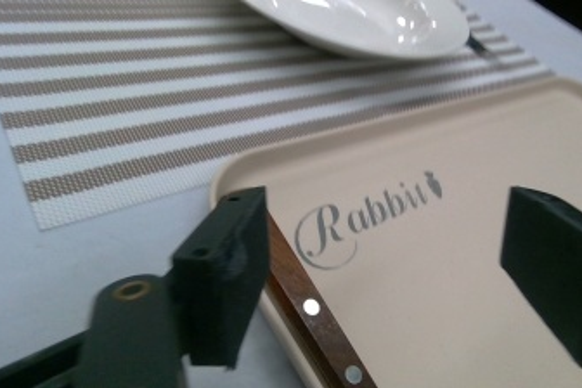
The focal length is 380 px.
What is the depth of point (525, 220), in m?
0.094
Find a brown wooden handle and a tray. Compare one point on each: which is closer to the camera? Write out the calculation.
Brown wooden handle: at (328, 350), depth ≈ 12.8 cm
Tray: at (387, 187), depth ≈ 20.8 cm
Compare the depths: 12.8 < 20.8
Closer: brown wooden handle
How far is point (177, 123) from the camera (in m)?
0.198
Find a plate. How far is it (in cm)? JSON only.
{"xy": [406, 30], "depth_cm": 33.3}
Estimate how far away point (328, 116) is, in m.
0.239
